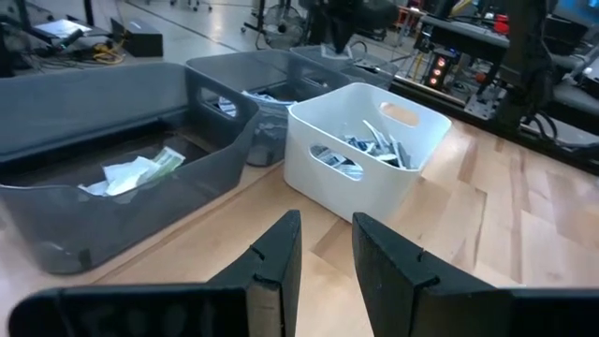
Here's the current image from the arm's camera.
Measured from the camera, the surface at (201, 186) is 274 millimetres away.
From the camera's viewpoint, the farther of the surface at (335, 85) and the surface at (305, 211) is the surface at (335, 85).
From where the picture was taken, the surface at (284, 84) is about 542 millimetres away.
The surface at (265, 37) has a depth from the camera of 3513 millimetres.
